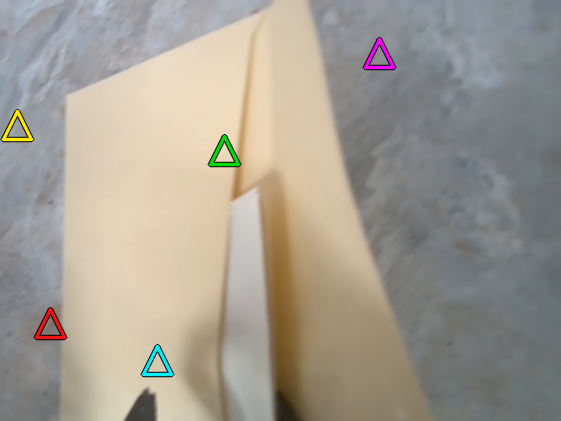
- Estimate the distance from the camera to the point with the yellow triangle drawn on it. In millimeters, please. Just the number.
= 151
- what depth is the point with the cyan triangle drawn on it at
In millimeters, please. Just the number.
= 121
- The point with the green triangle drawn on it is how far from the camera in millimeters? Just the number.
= 126
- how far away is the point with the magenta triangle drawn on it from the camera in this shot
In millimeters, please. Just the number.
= 129
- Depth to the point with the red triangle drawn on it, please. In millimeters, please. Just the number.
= 135
